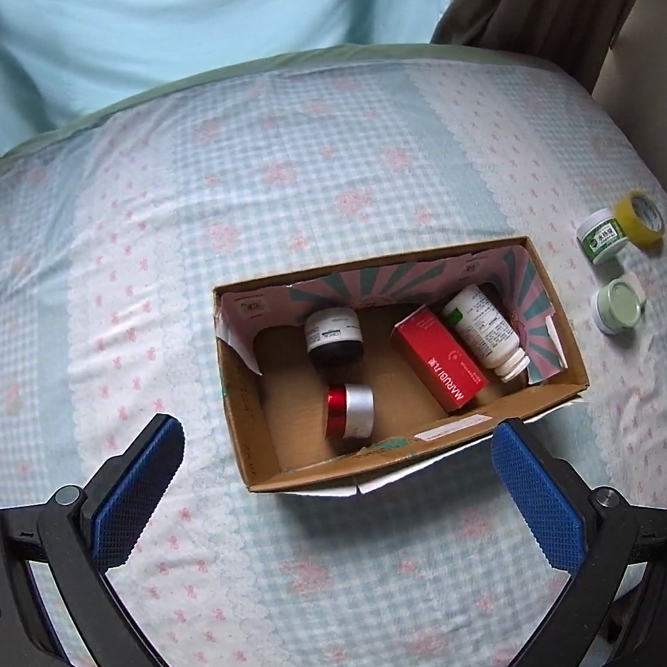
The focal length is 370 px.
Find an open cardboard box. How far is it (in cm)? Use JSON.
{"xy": [243, 426], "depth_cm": 27.9}
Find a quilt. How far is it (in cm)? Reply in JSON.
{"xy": [161, 218], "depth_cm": 43.8}
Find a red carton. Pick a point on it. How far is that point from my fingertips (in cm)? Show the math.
Where the fingertips would meet: pixel (338, 411), depth ~ 13.1 cm
Red carton: pixel (438, 361), depth ~ 34.6 cm
Forward = object depth - fingertip depth = 34.6 - 13.1 = 21.5 cm
Right of the fingertips ~ 9.7 cm
Down from the fingertips ~ 0.9 cm
Straight-line distance = sqrt(forward**2 + right**2 + down**2) = sqrt(21.5**2 + 9.7**2 + 0.9**2) = 23.6 cm
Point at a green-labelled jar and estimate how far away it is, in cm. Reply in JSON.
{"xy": [601, 237], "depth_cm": 40.2}
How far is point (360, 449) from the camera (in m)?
0.350
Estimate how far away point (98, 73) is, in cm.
60.8
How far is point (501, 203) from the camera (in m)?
0.465
